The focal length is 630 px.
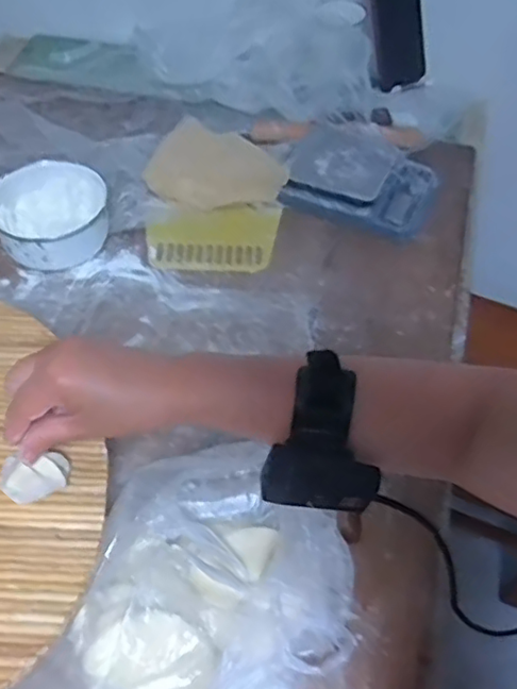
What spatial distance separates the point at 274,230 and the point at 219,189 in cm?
9.5

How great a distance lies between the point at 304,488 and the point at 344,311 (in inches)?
15.07

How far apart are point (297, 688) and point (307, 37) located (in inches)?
34.66

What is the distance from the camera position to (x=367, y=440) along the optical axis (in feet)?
1.346

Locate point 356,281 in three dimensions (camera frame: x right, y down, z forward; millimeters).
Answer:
(110, -67, 780)

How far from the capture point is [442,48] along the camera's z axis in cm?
104.0

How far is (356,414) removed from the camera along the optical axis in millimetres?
406

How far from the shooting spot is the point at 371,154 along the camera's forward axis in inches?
34.78

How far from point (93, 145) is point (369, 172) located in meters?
0.386

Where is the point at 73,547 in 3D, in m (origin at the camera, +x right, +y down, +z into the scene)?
(-0.134, 0.147, 0.426)

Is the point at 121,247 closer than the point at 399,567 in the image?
No

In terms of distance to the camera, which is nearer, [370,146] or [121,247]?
[121,247]

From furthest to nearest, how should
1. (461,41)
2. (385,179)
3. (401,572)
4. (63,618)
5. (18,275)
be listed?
(461,41)
(385,179)
(18,275)
(401,572)
(63,618)

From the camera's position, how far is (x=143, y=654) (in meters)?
0.424

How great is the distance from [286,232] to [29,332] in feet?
1.273

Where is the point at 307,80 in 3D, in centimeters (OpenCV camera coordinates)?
(6.3, -37.7, 102.0)

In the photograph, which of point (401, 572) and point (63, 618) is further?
point (401, 572)

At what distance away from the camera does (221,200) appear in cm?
85.6

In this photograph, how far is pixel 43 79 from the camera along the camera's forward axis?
3.363 ft

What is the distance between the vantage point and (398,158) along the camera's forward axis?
0.898 m

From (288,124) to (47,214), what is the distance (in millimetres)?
352

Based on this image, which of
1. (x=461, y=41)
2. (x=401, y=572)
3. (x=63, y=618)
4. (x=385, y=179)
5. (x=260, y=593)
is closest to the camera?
(x=63, y=618)

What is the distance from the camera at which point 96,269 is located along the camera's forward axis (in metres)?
0.770
